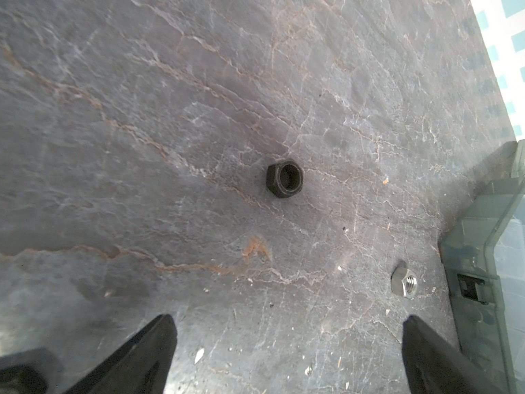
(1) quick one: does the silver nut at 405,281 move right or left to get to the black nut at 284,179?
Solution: left
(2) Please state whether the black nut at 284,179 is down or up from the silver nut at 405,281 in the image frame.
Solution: up
